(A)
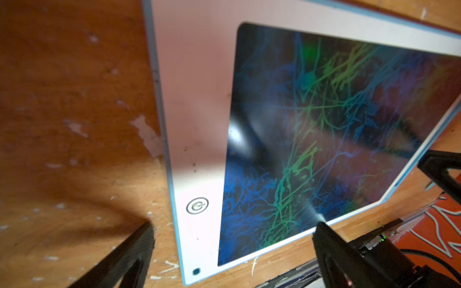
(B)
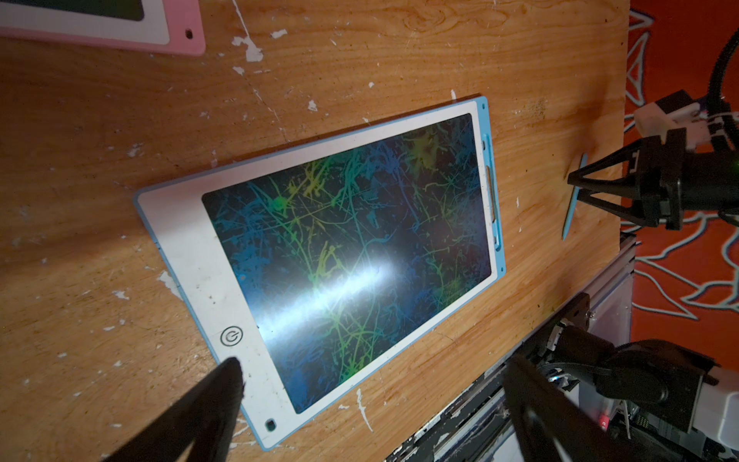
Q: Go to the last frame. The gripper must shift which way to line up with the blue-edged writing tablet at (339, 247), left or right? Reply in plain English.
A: To grasp the blue-edged writing tablet at (339, 247), the jaws have to slide left.
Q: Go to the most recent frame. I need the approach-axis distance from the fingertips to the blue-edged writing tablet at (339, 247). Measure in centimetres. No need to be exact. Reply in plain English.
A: Moving straight along its axis, the tool tip reaches the level of the blue-edged writing tablet at (339, 247) after 11 centimeters.
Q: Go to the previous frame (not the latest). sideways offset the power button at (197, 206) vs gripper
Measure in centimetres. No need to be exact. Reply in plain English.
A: The left/right gap between the gripper fingers and the power button at (197, 206) measures 2 centimeters to the left.
